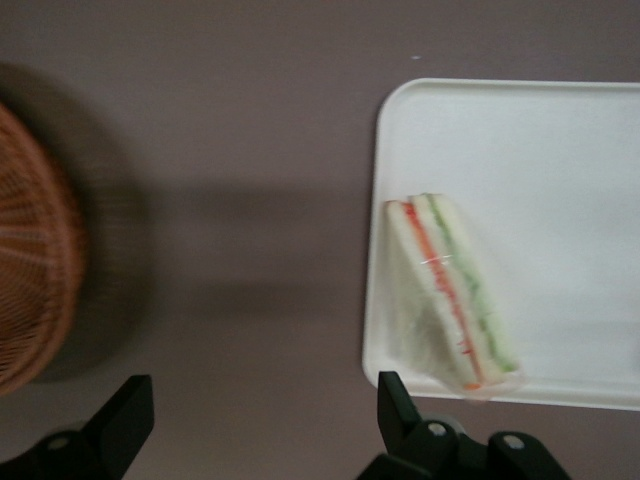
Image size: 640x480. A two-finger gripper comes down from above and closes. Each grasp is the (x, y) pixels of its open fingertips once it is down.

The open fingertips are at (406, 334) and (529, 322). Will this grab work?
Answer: Yes

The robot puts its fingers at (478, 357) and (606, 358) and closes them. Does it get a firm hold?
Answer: No

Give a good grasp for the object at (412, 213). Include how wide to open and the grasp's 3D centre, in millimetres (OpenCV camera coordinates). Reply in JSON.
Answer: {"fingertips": [[419, 376], [527, 347]], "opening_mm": 78, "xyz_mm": [108, 84, 278]}

